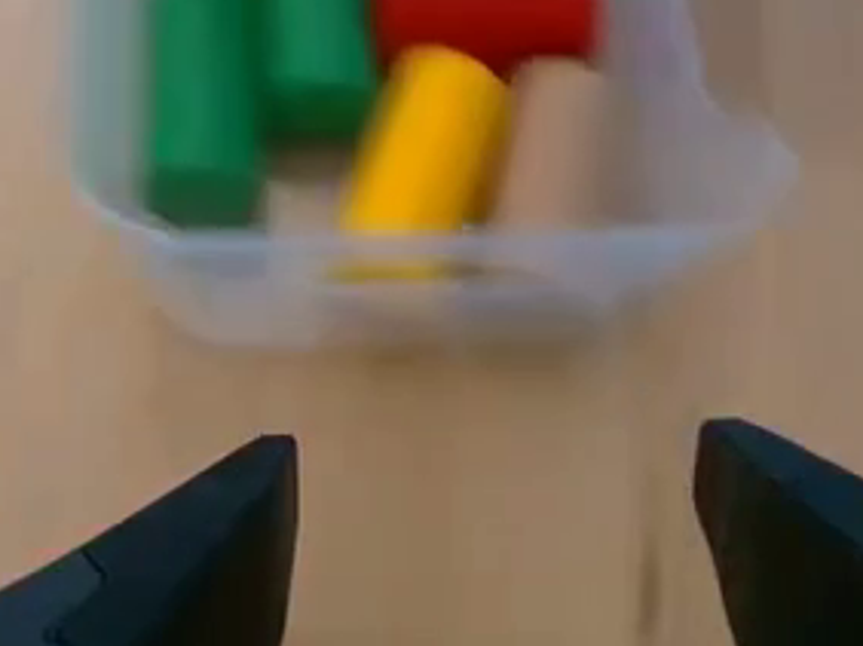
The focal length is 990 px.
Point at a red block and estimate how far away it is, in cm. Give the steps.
Location: (497, 10)
Endpoints: (375, 12), (598, 21)
Span in the image = sqrt((598 - 375)**2 + (21 - 12)**2) = 223 px
Physical span ~ 6.0 cm
Depth = focal length * physical span / span in the image = 990 * 6.0 / 223 = 26.6 cm
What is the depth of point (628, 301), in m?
0.260
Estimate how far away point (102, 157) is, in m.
0.238
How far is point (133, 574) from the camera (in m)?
0.068
